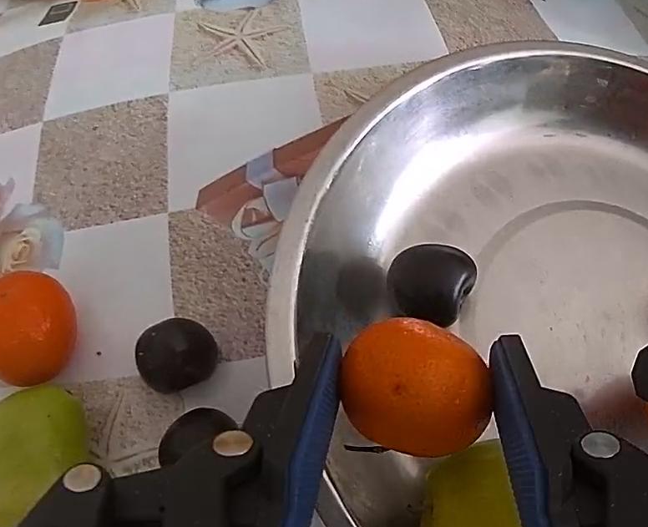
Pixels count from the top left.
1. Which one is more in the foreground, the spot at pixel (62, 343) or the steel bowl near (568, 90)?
The spot at pixel (62, 343) is closer.
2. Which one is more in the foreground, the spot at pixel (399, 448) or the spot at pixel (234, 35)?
The spot at pixel (399, 448) is closer.
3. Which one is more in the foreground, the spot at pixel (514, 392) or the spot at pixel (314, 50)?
The spot at pixel (514, 392) is closer.
